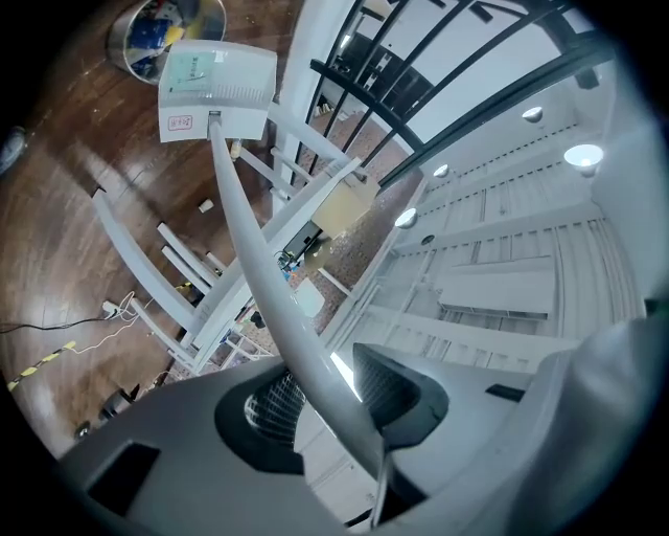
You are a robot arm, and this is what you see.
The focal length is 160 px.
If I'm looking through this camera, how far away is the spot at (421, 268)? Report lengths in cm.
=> Depth: 326 cm.
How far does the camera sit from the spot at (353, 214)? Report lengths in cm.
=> It's about 55 cm away.
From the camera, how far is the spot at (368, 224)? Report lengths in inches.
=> 180 in.
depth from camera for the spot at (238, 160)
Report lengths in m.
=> It's about 0.93 m away.
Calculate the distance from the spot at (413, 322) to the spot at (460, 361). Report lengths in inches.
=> It comes to 37 in.
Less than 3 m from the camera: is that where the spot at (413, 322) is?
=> yes
